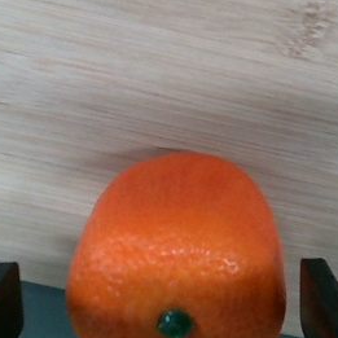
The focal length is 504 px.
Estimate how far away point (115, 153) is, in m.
0.18
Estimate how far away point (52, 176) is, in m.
0.18
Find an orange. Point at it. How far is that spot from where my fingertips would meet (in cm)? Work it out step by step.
Where the fingertips would meet: at (162, 295), depth ≈ 16.4 cm
Orange: at (176, 268), depth ≈ 13.2 cm
Forward = object depth - fingertip depth = 13.2 - 16.4 = -3.2 cm
Right of the fingertips ≈ 0.6 cm
Down from the fingertips ≈ -1.9 cm
Distance = √(forward² + right² + down²) = √((-3.2)² + 0.6² + (-1.9)²) = 3.8 cm
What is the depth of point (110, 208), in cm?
14.8
